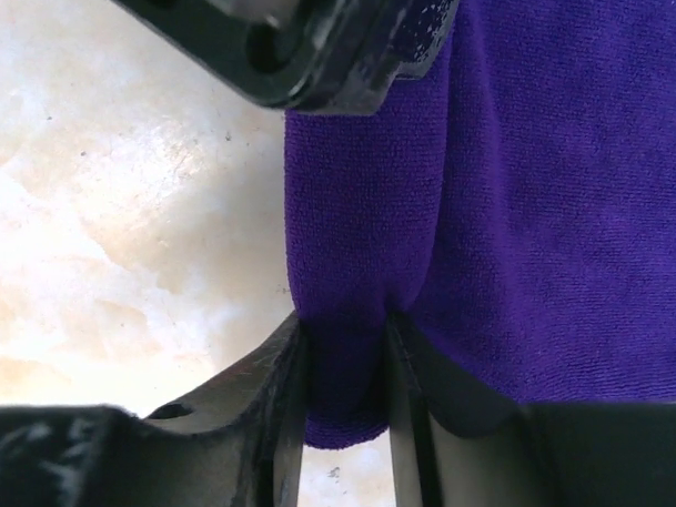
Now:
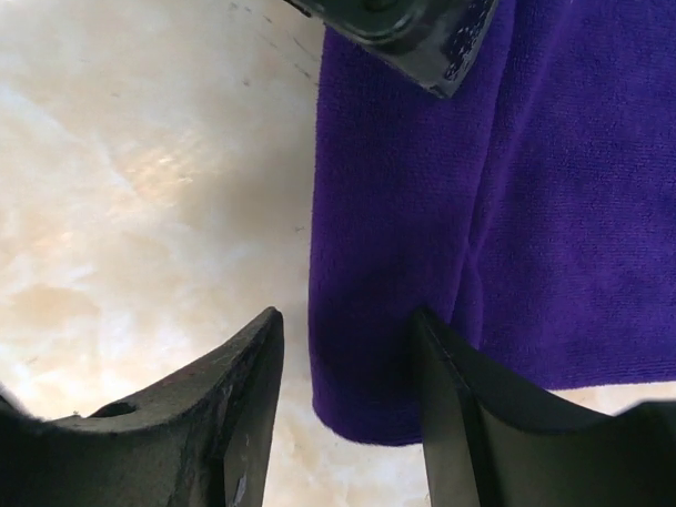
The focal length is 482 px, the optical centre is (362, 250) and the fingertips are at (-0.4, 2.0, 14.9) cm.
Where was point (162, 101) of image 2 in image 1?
[136, 159]
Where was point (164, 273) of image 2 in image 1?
[141, 338]
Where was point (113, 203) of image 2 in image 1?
[84, 268]
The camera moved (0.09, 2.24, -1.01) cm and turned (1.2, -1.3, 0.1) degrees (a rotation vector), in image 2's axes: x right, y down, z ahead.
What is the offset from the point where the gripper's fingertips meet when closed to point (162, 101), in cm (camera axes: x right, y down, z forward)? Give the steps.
In image 1: (136, 159)
Lens distortion: small
With the camera's turn undone = (136, 159) rotated by (-1.2, 1.3, -0.1) degrees = (150, 171)
Parallax in y = 171 - 101 = 70 px
Pixels from centre = 171 - 250 = -79 px
Depth = (focal length * move down - pixels from centre * move ahead) / parallax = (482 * 2.24 - (-79) * (-1.01)) / 70 = (1079.68 - 79.79) / 70 = 999.89 / 70 = 14.3 cm
Right of the camera = (x - centre x) * depth / focal length = (162 - 362) * 14.3 / 482 = -5.9 cm
Down from the camera = (y - centre y) * depth / focal length = (101 - 250) * 14.3 / 482 = -4.4 cm
From the fingertips = (right, down, depth) - fingertips = (-5.9, -4.4, 14.3) - (-0.4, 2.0, 14.9) = (-5.5, -6.4, -0.6) cm
Between the fingers? no
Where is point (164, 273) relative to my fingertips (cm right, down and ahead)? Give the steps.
In image 1: (141, 338)
Lens distortion: small
With the camera's turn undone = (141, 338) rotated by (-1.2, 1.3, -0.1) degrees = (153, 348)
Parallax in y = 348 - 273 = 75 px
Pixels from centre = 348 - 250 = 98 px
Depth = (focal length * move down - pixels from centre * move ahead) / parallax = (482 * 2.24 - 98 * (-1.01)) / 75 = (1079.68 - (-98.98)) / 75 = 1178.66 / 75 = 15.7 cm
Right of the camera = (x - centre x) * depth / focal length = (164 - 362) * 15.7 / 482 = -6.4 cm
Down from the camera = (y - centre y) * depth / focal length = (273 - 250) * 15.7 / 482 = 0.7 cm
From the fingertips = (right, down, depth) - fingertips = (-6.4, 0.7, 15.7) - (-0.4, 2.0, 14.9) = (-6.0, -1.3, 0.8) cm
Between the fingers? no
